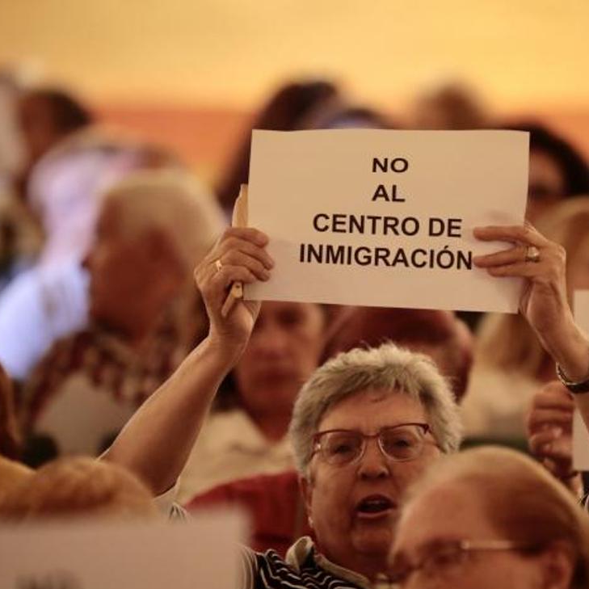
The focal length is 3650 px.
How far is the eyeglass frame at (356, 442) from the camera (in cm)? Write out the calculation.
Edge pixels: (311, 450), (434, 439)
True span ≈ 23.7 cm
Apparent span = sqrt((434 - 311)^2 + (450 - 439)^2) = 123 px
Distance = focal length * true span / apparent span = 3650 * 23.7 / 123 = 703.3 cm
